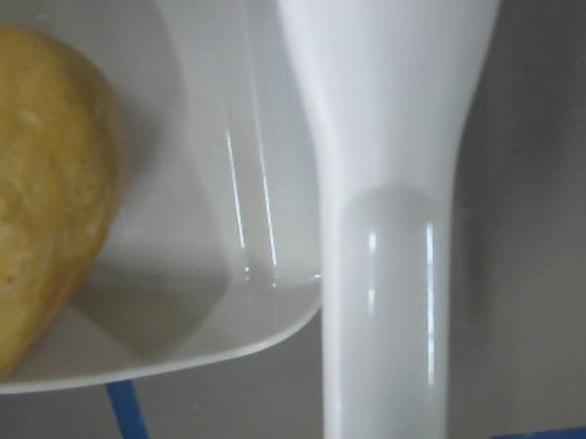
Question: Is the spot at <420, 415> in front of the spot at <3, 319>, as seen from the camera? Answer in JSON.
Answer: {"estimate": true}

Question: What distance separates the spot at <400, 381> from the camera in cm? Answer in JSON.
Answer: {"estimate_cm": 12.2}

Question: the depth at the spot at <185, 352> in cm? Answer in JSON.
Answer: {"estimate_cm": 23.4}

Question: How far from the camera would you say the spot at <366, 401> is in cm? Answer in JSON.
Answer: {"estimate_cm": 12.3}

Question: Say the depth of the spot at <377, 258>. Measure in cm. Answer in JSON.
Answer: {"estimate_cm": 12.1}

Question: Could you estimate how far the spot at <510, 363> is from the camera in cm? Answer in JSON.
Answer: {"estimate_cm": 24.0}

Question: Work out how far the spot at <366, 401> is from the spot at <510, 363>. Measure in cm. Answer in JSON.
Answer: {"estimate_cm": 13.6}

